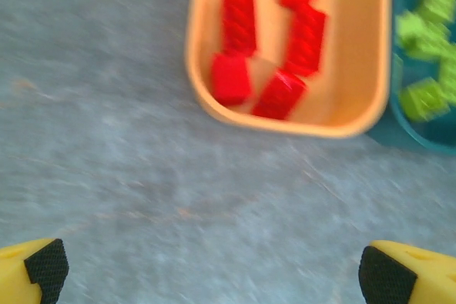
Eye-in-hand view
**Work out how far left or right the small yellow-green lego at (440, 2) is from the claw.**
24.2 centimetres to the right

**Give the along-axis distance from the fingertip plane to the small yellow-green lego at (440, 2).**
29.0 centimetres

**For the gripper to line up with the small yellow-green lego at (440, 2), what vertical move in the gripper frame is needed?**
6.7 centimetres up

